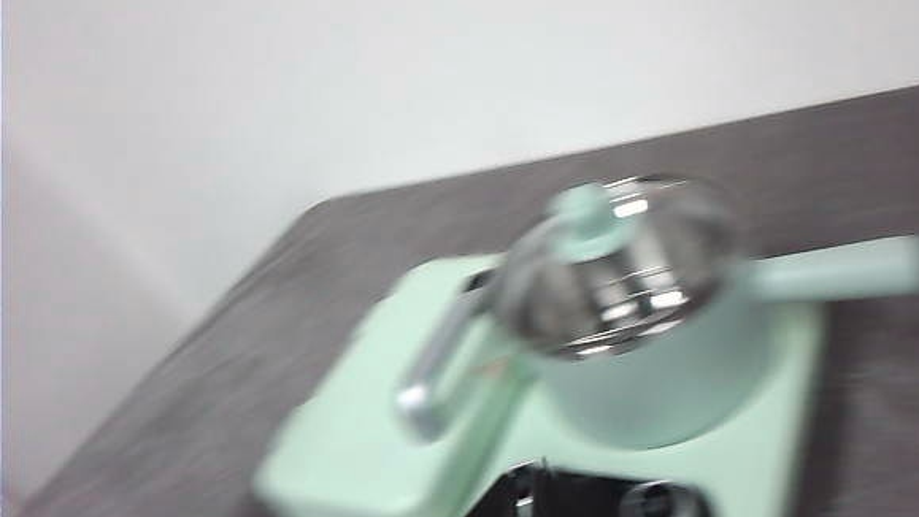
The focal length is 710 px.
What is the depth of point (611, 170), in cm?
81.0
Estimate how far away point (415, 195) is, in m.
0.998
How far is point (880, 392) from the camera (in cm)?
44.8
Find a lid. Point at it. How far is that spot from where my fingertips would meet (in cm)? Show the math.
Where the fingertips would meet: at (526, 497), depth: about 12.3 cm
Lid: at (626, 256), depth: about 41.7 cm
Ahead = object depth - fingertip depth = 41.7 - 12.3 = 29.4 cm
Right of the fingertips: about 6.0 cm
Down from the fingertips: about -7.1 cm
Straight-line distance = sqrt(ahead^2 + right^2 + down^2) = sqrt(29.4^2 + 6.0^2 + (-7.1)^2) = 30.8 cm
